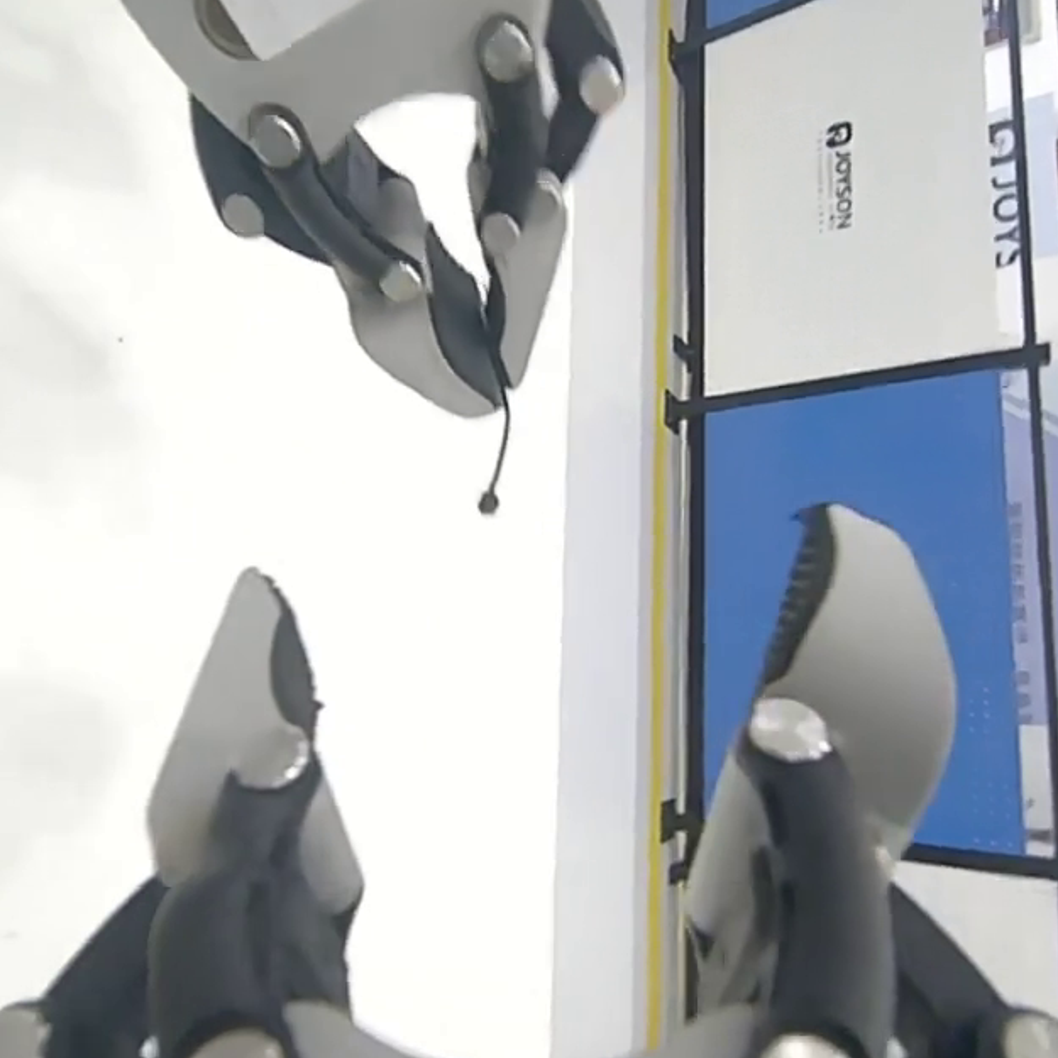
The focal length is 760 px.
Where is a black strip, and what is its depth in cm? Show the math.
Pixel: (1019, 358)
Opposite edges: (685, 409), (1050, 353)
Span in pixels = sqrt((1050 - 685)^2 + (409 - 353)^2) = 369 px
True span: about 77.4 cm
Distance from the camera = focal length * true span / span in pixels = 760 * 77.4 / 369 = 159.4 cm
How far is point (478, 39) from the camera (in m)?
0.13
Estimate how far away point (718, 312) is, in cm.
186.2
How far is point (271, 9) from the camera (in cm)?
11.8
